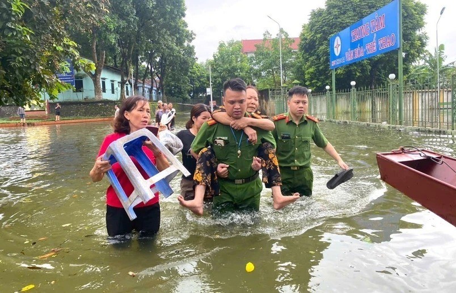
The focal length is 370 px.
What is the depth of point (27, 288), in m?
2.85
